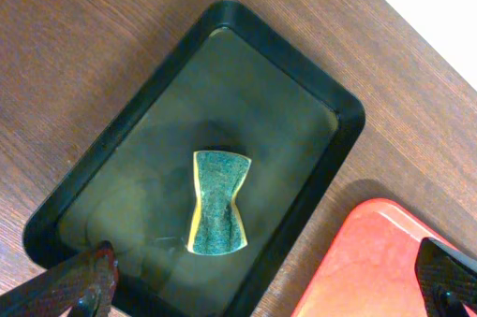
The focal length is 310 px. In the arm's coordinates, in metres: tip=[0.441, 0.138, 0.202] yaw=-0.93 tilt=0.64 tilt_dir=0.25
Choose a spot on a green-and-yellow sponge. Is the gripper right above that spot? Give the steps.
Green-and-yellow sponge: pixel (219, 203)
Spot straight below the gripper: (210, 211)
Error right in the picture ≈ 0.008 m
Error up in the picture ≈ 0.008 m
Picture right, in the arm's axes = (cos(yaw), sin(yaw)) = (cos(-0.93), sin(-0.93)) = (0.598, -0.802)
Picture up, in the arm's axes = (-sin(yaw), cos(yaw)) = (0.802, 0.598)
Move = error right × picture right + error up × picture up = 0.008 × (0.598, -0.802) + 0.008 × (0.802, 0.598) = (0.011, -0.002) m
Goal = tip + move = (0.441, 0.138) + (0.011, -0.002) = (0.452, 0.136) m
Distance to move = √(0.011² + (-0.002)²) = 0.011 m
Lined up (within 0.02 m)? 0.011 < 0.02, so yes
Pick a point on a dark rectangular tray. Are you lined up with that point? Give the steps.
Dark rectangular tray: pixel (277, 103)
Spot straight below the gripper: (210, 211)
Error right in the picture ≈ 0.071 m
Error up in the picture ≈ 0.112 m
Picture right, in the arm's axes = (cos(yaw), sin(yaw)) = (cos(-0.93), sin(-0.93)) = (0.598, -0.802)
Picture up, in the arm's axes = (-sin(yaw), cos(yaw)) = (0.802, 0.598)
Move = error right × picture right + error up × picture up = 0.071 × (0.598, -0.802) + 0.112 × (0.802, 0.598) = (0.132, 0.010) m
Goal = tip + move = (0.441, 0.138) + (0.132, 0.010) = (0.573, 0.148) m
Distance to move = √(0.132² + 0.010²) = 0.132 m
Lined up (within 0.02 m)? 0.132 ≥ 0.02, so no
